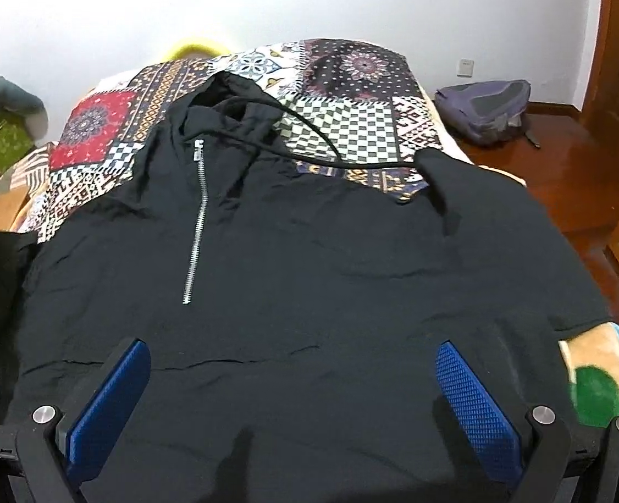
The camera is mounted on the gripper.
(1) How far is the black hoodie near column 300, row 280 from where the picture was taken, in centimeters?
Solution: 29.9
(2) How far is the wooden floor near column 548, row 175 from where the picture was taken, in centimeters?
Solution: 117.1
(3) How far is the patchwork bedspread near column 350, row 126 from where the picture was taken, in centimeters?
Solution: 53.0
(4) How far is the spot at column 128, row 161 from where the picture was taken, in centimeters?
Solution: 48.3
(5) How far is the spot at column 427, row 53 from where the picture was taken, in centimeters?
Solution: 129.7
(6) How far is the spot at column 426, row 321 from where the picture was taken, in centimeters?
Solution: 20.9
